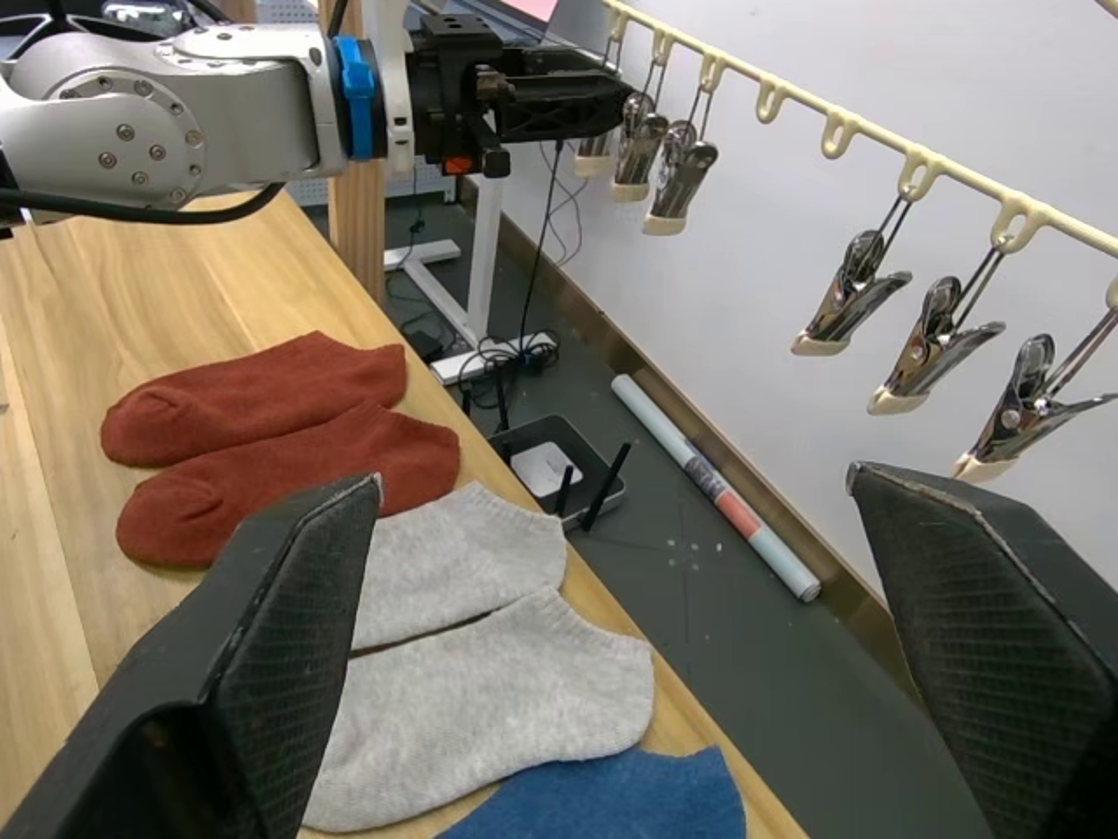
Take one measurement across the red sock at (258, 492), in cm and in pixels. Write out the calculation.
Real size ≈ 20.8 cm
Edge pixels: (117, 533), (455, 436)
Size in the image = sqrt((455 - 117)^2 + (533 - 436)^2) = 352 px
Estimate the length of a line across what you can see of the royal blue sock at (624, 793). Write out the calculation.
Real size ≈ 11.8 cm
Edge pixels: (495, 793), (739, 793)
Size in the image = 739 - 495 = 244 px
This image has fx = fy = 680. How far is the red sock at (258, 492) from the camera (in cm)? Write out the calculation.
Distance from the camera = focal length * real size / size in the image = 680 * 20.8 / 352 = 40.2 cm
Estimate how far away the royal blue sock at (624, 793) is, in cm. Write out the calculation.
Distance from the camera = focal length * real size / size in the image = 680 * 11.8 / 244 = 32.9 cm
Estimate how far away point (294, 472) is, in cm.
43.7
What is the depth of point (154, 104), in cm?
26.3
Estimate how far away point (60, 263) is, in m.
0.563
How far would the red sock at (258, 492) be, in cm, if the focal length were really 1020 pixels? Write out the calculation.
Distance from the camera = focal length * real size / size in the image = 1020 * 20.8 / 352 = 60.3 cm
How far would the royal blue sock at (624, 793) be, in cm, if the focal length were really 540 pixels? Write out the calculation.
Distance from the camera = focal length * real size / size in the image = 540 * 11.8 / 244 = 26.1 cm
